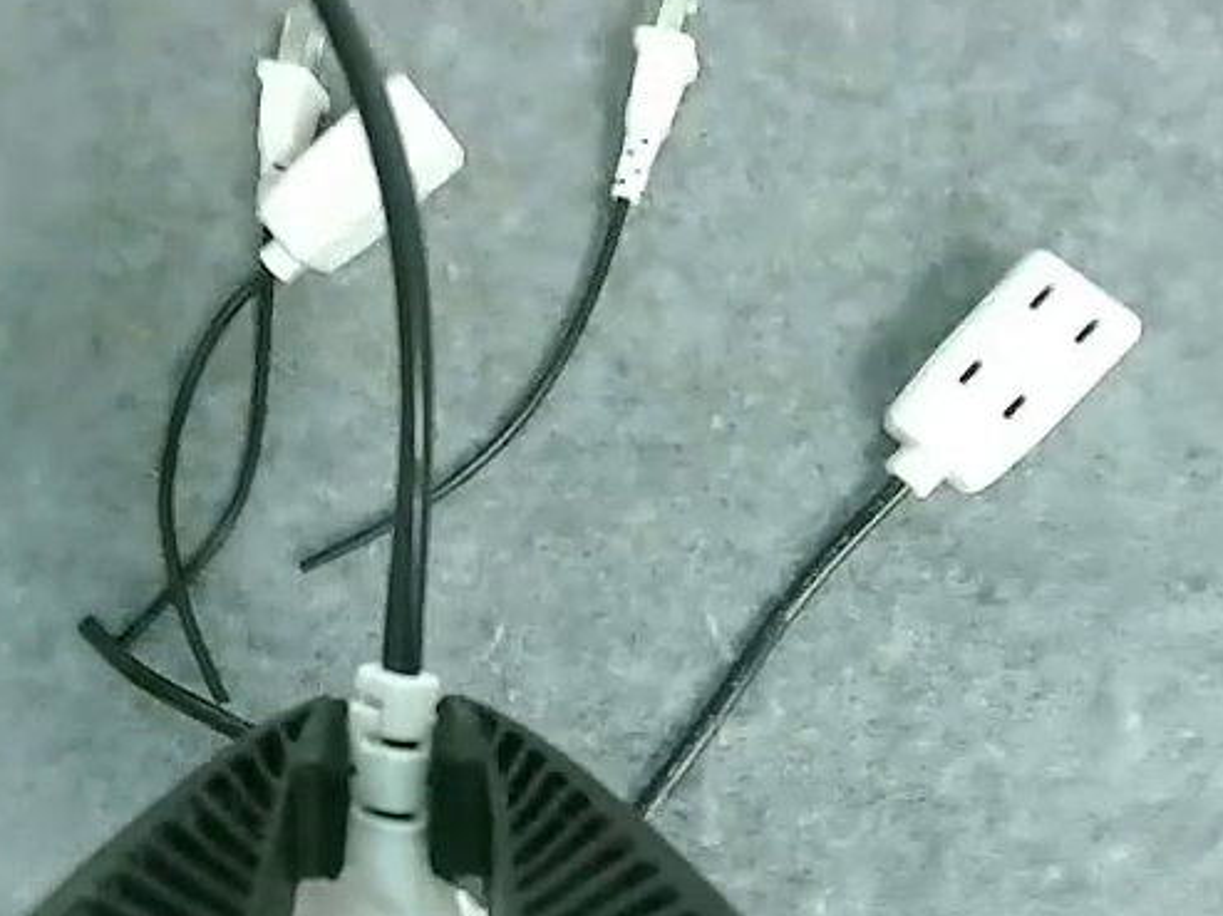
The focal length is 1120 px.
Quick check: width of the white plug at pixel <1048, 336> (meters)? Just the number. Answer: 0.030
